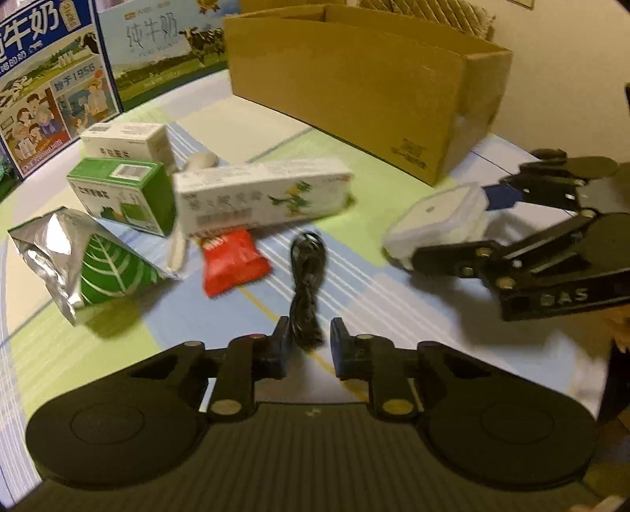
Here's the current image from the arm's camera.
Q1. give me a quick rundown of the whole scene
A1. Small items, including a few little boxes, a foil pouch, a red packet and a bundled black cable, sit on a checked and striped cloth. A brown carton and printed milk boxes stand behind them. A black gripper is in the foreground, and a second one on the right is at a white object.

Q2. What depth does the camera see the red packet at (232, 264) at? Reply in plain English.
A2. 18.6 centimeters, roughly.

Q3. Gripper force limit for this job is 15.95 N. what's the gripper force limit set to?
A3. 15.95 N

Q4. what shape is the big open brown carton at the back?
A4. Rectangular box, open on top

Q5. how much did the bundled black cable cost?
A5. Can't tell the cable's price from a photo.

